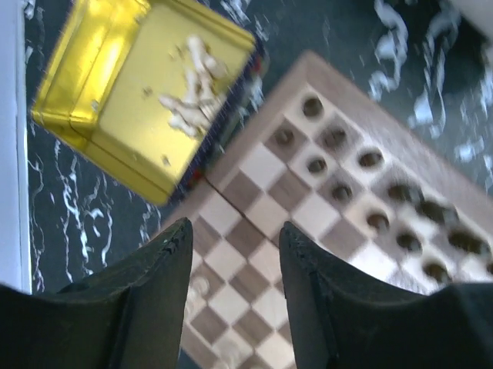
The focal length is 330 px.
Depth-wise, along the approach, the gold tin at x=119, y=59 lies in front of the fingers by 9.5 inches.
In camera coordinates, the board at x=326, y=167 has a depth of 10.9 inches.
Taken left-right from the claw, the board at x=326, y=167 is located 2.9 inches to the right.
